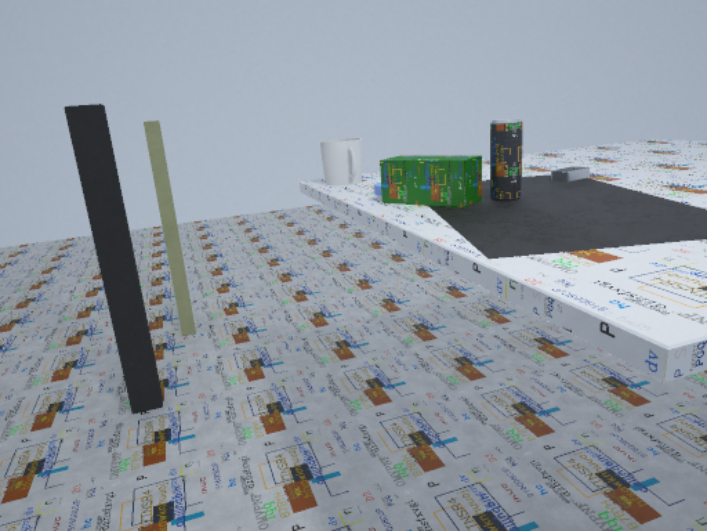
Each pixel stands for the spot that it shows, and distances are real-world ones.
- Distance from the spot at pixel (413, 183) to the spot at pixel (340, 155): 32.5 cm
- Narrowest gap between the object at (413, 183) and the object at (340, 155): 19.8 cm
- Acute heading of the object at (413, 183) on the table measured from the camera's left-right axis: 37°
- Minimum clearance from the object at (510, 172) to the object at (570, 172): 17.4 cm
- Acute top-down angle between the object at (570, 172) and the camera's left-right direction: 33°
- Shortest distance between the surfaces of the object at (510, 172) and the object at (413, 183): 1.5 cm
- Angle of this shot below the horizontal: 17°
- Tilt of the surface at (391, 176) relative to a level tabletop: 90°
